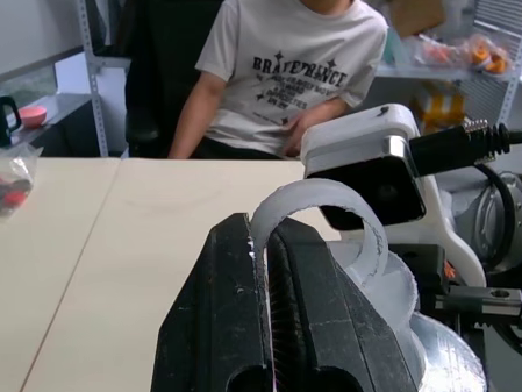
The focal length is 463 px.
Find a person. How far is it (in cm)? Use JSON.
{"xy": [308, 41], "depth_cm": 109.4}
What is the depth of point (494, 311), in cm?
16.4
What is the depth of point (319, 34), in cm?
109.2
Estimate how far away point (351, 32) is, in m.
1.099
